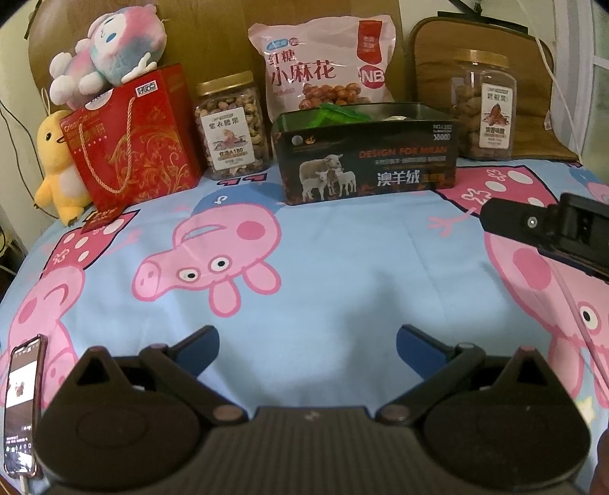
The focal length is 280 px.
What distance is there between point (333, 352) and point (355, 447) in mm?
124

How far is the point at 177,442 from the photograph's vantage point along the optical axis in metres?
0.045

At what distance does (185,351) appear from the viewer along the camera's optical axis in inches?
3.87

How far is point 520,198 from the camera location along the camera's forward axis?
0.876 ft

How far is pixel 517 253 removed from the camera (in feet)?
0.673

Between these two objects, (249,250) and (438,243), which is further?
(249,250)

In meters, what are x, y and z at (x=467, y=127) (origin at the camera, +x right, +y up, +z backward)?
(0.224, 0.192, -0.329)

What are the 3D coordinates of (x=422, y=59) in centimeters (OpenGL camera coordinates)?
(19.5, 35.4, -37.5)

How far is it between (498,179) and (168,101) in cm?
45.5

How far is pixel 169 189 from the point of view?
395 mm

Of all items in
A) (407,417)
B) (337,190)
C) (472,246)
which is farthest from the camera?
(337,190)

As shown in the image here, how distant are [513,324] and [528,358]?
0.115 meters

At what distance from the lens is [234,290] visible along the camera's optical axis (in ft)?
0.724

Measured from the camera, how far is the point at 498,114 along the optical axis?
0.978 feet

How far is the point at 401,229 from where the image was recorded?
249 mm

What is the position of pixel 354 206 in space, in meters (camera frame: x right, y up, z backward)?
(0.045, 0.057, -0.287)

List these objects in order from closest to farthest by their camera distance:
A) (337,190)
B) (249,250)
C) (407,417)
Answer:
(407,417)
(249,250)
(337,190)

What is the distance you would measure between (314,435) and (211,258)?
0.227 m

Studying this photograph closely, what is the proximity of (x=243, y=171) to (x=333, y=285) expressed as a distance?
26.7cm

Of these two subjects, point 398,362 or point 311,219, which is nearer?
point 398,362

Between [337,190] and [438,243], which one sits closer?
[438,243]

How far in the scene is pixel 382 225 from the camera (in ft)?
0.845

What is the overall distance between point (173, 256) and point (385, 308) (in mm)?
209
